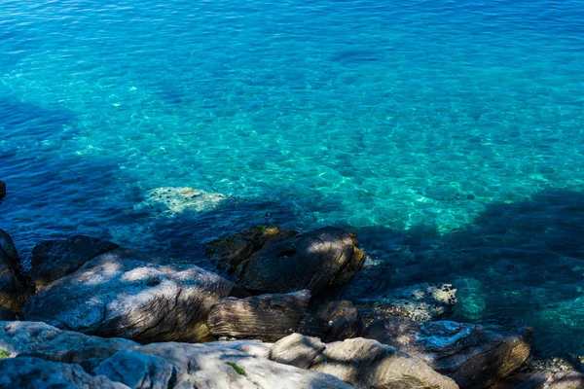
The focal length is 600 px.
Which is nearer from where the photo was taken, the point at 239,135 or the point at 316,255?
the point at 316,255

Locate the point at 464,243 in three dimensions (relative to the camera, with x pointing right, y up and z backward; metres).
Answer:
(6.19, -1.76, -21.33)

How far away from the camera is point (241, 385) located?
30.8 ft

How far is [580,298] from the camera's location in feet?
60.1

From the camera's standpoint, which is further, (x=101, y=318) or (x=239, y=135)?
(x=239, y=135)

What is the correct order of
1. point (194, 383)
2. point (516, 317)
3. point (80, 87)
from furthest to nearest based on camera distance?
point (80, 87)
point (516, 317)
point (194, 383)

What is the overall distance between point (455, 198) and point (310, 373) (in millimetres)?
15679

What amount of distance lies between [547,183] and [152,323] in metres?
18.0

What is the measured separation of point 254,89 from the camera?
1388 inches

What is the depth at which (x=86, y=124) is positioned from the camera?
32.4 m

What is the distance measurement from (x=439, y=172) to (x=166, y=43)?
24691mm

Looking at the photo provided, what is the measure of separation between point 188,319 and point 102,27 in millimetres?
37491

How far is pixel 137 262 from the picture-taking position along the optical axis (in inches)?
672

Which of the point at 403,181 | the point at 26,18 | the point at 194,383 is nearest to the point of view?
the point at 194,383

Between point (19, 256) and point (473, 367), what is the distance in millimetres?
15617

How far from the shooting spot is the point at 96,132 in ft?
104

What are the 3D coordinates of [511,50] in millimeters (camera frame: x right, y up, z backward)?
(14312, 9425, -38812)

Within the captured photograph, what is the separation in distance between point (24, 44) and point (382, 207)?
33223mm

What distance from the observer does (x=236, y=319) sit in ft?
49.8

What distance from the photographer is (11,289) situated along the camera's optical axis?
675 inches

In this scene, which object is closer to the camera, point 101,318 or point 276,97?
point 101,318

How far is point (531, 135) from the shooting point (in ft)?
95.6

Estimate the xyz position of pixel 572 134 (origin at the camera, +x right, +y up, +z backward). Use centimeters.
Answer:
(1370, 292, -2903)
